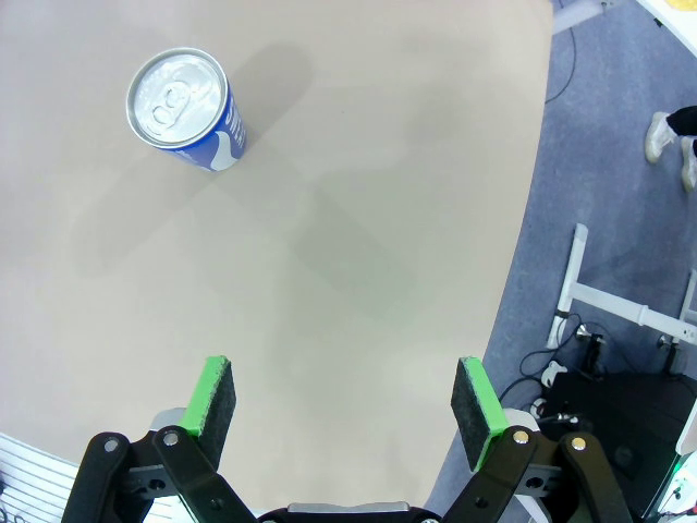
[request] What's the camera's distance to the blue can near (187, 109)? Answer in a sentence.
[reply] In this image, the depth of the blue can near (187, 109) is roughly 0.173 metres.
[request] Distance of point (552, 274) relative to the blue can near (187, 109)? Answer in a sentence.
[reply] The actual distance between the blue can near (187, 109) and point (552, 274) is close to 1.548 metres.
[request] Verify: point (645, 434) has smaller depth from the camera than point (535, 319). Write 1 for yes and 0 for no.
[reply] 1
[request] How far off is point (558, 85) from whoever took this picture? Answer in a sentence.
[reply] The depth at point (558, 85) is 1.299 metres.
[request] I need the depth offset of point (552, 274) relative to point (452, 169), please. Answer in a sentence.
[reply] Point (552, 274) is farther from the camera than point (452, 169) by 1.092 metres.
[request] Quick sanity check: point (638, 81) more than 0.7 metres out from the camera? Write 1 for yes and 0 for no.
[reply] 1
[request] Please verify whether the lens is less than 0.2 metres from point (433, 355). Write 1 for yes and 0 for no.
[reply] 0
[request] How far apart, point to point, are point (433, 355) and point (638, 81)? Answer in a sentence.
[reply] A string stretched from point (433, 355) to point (638, 81) would measure 1.942 metres.
